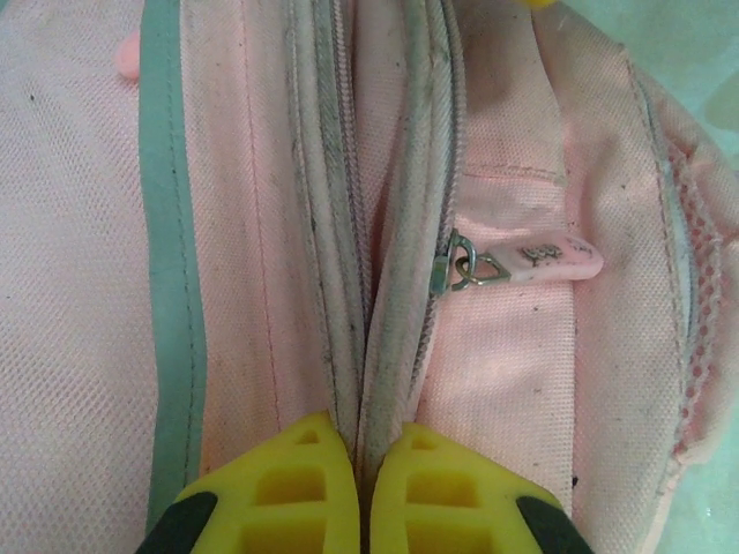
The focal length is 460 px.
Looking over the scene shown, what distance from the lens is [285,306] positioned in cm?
10.5

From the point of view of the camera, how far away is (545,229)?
0.350 feet

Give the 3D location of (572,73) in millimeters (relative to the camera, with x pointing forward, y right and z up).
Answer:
(119, 56, 55)

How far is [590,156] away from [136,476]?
0.128m

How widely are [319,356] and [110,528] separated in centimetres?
5.4

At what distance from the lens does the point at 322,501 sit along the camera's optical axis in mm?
62

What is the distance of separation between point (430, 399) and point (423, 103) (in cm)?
6.0

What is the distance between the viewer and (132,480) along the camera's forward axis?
0.094 m

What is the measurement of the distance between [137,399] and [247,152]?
0.207 ft

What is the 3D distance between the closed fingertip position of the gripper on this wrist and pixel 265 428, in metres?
0.024

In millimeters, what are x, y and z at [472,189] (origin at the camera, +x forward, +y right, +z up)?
(108, 26, 22)

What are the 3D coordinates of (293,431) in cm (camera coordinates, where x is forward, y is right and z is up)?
(8.3, -1.3, -2.8)

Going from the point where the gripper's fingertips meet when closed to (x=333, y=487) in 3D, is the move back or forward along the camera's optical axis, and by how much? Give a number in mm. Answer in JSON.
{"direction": "back", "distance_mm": 27}

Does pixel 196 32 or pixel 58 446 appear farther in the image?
pixel 196 32

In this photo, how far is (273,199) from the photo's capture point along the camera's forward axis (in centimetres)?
10.9

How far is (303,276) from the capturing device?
0.102 meters

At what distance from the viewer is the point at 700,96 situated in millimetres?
196

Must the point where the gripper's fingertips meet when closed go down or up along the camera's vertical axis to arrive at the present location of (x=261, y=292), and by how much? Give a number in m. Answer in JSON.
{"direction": "up", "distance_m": 0.031}

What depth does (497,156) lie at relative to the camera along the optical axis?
0.364ft

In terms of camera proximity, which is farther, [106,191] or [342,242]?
[106,191]

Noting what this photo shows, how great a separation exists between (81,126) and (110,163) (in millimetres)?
16

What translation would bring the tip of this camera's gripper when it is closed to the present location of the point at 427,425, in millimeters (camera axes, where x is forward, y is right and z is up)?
(-2, 13, 5)

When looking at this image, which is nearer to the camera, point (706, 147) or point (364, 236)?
point (364, 236)

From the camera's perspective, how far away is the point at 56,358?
10.2 centimetres
